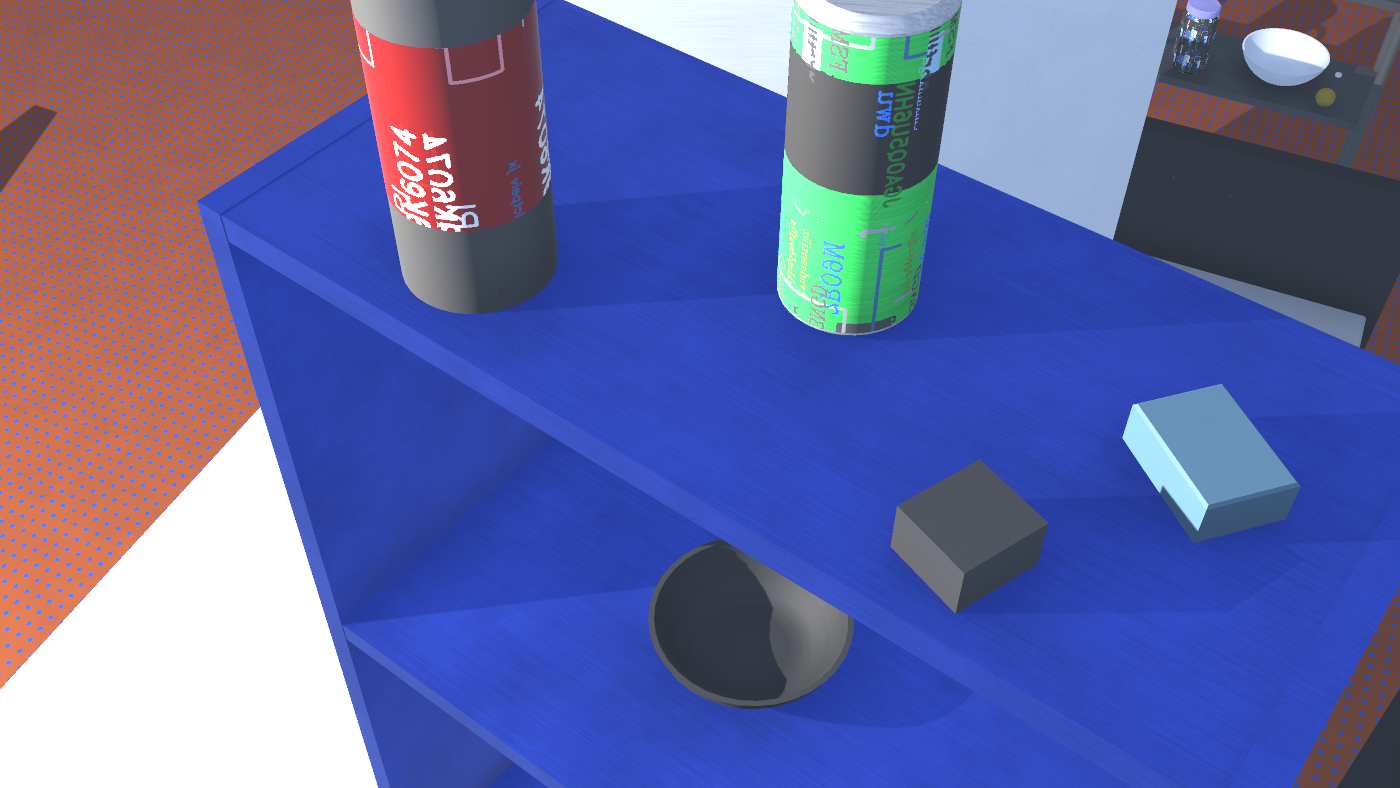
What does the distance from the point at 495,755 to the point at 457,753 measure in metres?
0.054

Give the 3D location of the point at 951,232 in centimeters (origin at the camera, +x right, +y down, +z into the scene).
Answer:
(9.9, -6.4, 58.3)

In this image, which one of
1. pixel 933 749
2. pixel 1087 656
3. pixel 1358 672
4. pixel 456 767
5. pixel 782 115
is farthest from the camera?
pixel 1358 672

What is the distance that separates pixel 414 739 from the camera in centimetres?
91.7

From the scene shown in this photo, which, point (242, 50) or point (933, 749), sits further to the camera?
point (242, 50)

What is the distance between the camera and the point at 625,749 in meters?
0.741

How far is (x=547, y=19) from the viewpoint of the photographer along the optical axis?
68.7 centimetres

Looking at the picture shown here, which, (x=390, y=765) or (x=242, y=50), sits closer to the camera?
(x=390, y=765)

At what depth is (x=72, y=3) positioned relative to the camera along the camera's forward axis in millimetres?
3241

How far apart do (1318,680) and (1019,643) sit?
8.8cm

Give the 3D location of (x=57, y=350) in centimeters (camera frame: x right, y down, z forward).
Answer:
(-108.6, -7.4, 249.3)

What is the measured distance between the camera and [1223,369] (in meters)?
0.531

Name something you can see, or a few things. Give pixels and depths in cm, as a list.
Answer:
- block (1209, 463): 47.5 cm

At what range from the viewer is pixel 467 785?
1.008 m

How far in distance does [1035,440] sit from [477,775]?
2.049ft

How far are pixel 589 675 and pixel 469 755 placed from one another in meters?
0.257

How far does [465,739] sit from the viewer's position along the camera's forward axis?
97.4cm

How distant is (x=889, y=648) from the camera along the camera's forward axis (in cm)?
78.4
